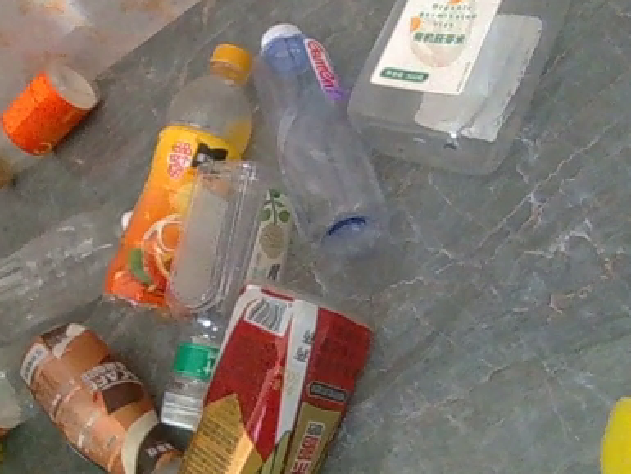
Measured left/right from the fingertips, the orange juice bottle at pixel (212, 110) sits 0.050 m to the left.
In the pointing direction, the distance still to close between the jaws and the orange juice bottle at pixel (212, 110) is 0.365 m.
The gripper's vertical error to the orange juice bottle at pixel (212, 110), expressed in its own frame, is 0.079 m down.
